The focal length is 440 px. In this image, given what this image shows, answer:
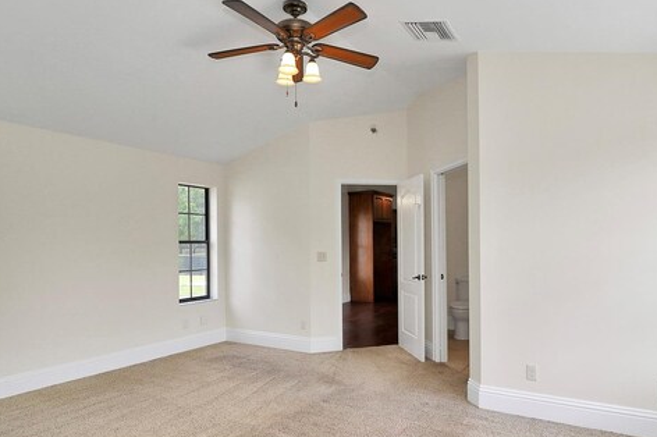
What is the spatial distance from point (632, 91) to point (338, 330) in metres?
3.77

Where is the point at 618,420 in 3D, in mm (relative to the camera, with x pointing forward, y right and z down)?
(2825, 1988, 1387)

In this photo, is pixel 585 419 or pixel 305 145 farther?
pixel 305 145

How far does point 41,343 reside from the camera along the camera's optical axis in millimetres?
4120

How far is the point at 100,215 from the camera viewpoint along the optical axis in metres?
4.64

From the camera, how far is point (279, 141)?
217 inches

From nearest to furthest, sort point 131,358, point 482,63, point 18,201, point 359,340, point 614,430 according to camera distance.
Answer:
1. point 614,430
2. point 482,63
3. point 18,201
4. point 131,358
5. point 359,340

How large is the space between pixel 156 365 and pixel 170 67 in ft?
10.0

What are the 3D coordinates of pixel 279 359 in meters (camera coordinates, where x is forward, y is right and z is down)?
(4.87, -0.55, 1.59)

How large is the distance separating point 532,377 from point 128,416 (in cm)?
307

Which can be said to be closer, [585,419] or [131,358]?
[585,419]

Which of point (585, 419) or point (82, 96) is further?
point (82, 96)

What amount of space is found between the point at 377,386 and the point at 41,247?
132 inches

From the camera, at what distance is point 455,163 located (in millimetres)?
4257

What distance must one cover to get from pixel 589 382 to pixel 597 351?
9.0 inches

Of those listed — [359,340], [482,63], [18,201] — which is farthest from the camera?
[359,340]

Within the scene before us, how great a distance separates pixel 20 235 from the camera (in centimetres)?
404

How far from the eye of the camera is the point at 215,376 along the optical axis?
4.32 meters

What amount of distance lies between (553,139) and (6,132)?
4.53m

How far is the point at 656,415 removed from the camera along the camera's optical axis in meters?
2.72

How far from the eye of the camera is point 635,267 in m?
2.84

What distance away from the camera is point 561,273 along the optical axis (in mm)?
3051

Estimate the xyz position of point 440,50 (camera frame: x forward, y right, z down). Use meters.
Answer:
(3.54, 0.91, -1.35)
